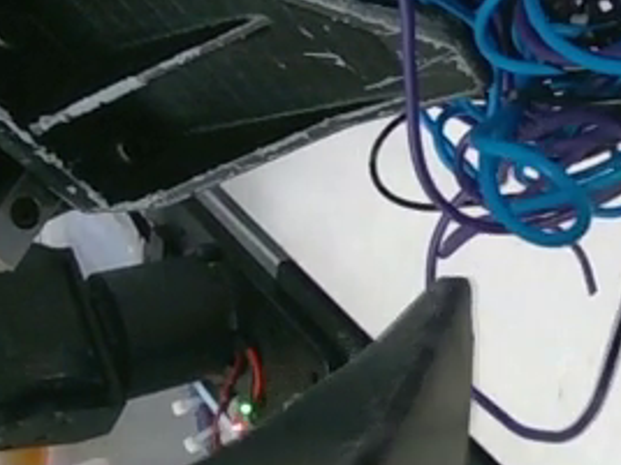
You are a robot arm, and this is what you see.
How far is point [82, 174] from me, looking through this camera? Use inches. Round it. 8 inches
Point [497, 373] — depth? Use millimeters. 355 millimeters
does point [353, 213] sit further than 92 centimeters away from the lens no
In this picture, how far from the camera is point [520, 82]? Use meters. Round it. 0.15 meters
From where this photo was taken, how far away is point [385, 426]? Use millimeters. 90 millimeters
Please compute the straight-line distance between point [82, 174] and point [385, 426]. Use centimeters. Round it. 12 centimeters
